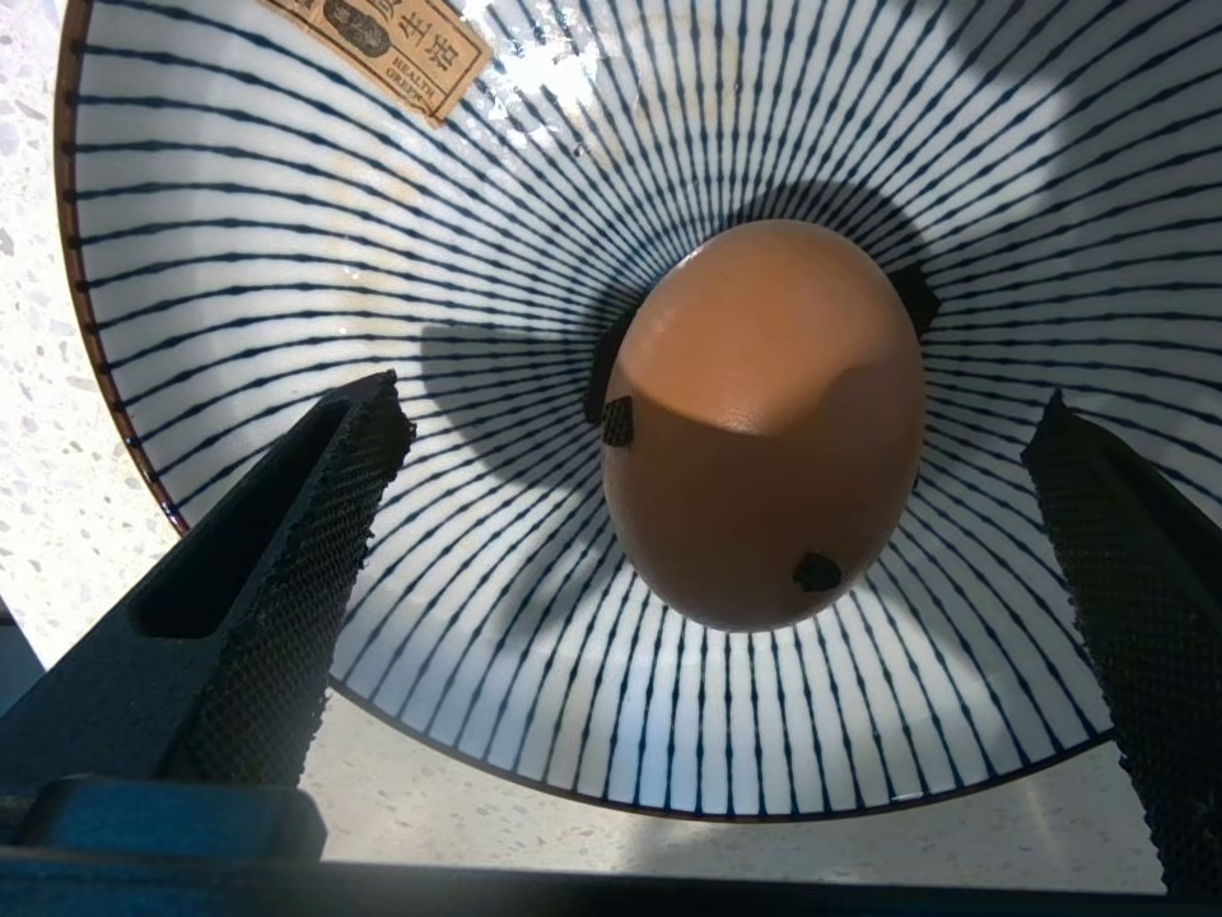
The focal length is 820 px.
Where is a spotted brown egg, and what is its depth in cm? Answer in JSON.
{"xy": [763, 422], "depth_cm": 9.6}
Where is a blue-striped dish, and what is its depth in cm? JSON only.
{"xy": [329, 192], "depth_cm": 12.1}
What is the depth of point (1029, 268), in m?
0.125
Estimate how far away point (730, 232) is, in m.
0.106
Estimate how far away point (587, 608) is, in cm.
16.5
